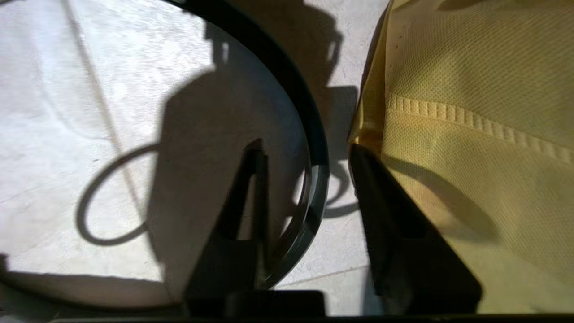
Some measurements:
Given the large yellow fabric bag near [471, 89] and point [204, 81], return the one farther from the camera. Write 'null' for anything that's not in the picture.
Point [204, 81] is further.
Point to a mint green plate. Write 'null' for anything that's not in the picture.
null
